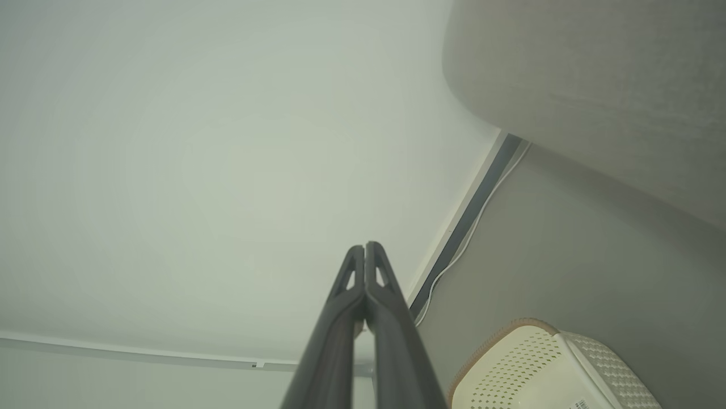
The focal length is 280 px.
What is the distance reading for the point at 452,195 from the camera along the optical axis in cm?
75.3

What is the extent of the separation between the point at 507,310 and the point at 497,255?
0.440 ft

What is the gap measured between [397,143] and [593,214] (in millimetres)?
408

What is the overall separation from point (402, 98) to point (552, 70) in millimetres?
422

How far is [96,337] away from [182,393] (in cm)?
31.0

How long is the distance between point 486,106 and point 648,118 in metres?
0.215

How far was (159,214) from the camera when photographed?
643mm

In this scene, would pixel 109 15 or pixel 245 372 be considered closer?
pixel 109 15

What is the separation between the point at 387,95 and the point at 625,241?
50.1 centimetres

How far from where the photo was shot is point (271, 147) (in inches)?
23.97

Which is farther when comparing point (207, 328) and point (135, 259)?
point (207, 328)

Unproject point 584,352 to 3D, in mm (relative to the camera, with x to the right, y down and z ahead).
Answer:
(278, 158, 339)

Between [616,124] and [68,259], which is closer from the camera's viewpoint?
[616,124]

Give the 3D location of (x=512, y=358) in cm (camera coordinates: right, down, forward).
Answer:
(26.3, 23.2, 48.2)

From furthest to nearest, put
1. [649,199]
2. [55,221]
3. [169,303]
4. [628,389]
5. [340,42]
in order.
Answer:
1. [169,303]
2. [55,221]
3. [340,42]
4. [649,199]
5. [628,389]

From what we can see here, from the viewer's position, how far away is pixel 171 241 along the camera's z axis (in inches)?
26.98

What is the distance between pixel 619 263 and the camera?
432 mm

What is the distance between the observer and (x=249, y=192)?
2.141ft

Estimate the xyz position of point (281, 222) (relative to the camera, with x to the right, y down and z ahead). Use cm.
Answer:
(-20.5, -1.0, 70.9)

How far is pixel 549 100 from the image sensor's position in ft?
0.732

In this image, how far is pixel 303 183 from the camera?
0.664 meters

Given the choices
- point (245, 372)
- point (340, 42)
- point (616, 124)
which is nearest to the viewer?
point (616, 124)

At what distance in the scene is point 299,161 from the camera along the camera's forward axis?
63.4cm
